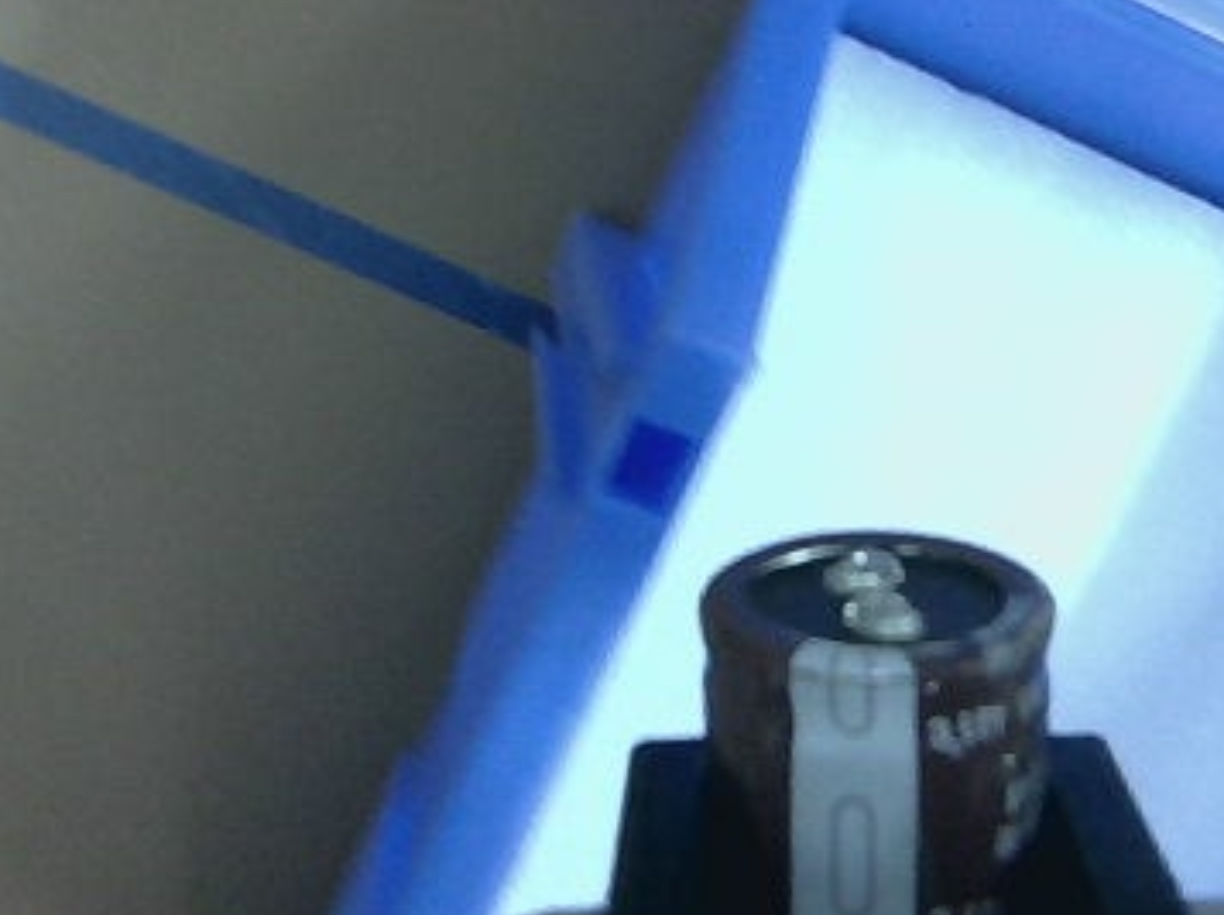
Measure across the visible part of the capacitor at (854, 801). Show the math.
Real span ≈ 2.7 cm
Edge pixels: (711, 801), (1040, 801)
Span in the image = 1040 - 711 = 329 px
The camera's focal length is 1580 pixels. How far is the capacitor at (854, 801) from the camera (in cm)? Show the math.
Depth = focal length × real span / span in the image = 1580 × 2.7 / 329 = 13.0 cm
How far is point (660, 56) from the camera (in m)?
0.318
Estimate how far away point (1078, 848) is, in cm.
12.6
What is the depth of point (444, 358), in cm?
32.3
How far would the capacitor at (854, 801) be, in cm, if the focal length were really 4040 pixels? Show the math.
Depth = focal length × real span / span in the image = 4040 × 2.7 / 329 = 33.2 cm
